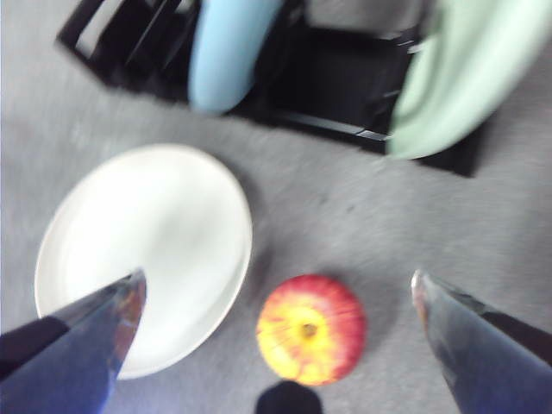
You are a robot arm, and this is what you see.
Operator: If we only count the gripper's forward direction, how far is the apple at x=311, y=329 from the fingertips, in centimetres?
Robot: The apple at x=311, y=329: 8.0 centimetres.
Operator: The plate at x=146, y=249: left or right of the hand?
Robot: Left, I think.
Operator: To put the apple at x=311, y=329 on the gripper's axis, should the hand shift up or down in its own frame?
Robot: Shift down.
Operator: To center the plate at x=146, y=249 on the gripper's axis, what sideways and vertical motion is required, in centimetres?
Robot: Move 12.3 centimetres left and 9.2 centimetres down.
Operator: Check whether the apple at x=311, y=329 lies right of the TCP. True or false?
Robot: true
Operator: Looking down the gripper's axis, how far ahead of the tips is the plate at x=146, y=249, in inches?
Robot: Close to 7.8 inches.
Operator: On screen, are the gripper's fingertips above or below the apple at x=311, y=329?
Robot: The gripper's fingertips appear above the apple at x=311, y=329 in the frame.
